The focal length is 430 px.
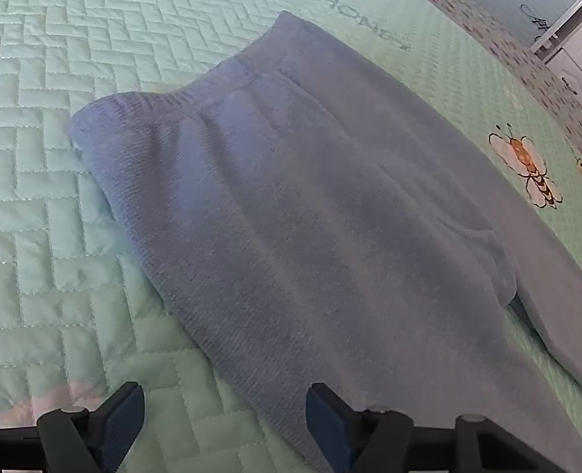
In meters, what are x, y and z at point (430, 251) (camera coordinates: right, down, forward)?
(0.082, 0.007, 0.243)

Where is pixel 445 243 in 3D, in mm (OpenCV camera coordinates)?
(93, 3, 249)

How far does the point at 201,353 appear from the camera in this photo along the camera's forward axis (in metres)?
0.167

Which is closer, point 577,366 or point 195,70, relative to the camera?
point 195,70

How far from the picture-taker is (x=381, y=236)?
0.780 feet

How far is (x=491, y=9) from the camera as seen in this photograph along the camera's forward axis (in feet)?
6.199

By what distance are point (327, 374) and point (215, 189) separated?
97 millimetres

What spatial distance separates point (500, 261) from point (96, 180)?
25.2 cm

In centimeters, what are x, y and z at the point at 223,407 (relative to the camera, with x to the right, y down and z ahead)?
(-2.6, 6.7, 15.9)

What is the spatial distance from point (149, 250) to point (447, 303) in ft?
0.548

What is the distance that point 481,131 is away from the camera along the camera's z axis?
473 millimetres

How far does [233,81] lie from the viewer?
255 millimetres

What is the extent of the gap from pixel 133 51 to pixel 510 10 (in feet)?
7.661

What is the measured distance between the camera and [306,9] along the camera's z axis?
16.28 inches

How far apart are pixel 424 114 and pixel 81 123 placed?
0.925 feet

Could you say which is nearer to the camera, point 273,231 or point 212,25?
point 273,231

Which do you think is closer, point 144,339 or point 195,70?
point 144,339

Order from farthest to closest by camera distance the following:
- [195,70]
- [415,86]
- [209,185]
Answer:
[415,86] > [195,70] > [209,185]

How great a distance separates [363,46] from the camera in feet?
1.391

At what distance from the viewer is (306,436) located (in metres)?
0.166

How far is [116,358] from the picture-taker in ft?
0.485

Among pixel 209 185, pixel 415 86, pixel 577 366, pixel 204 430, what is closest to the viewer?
pixel 204 430

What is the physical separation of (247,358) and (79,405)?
7.0 centimetres
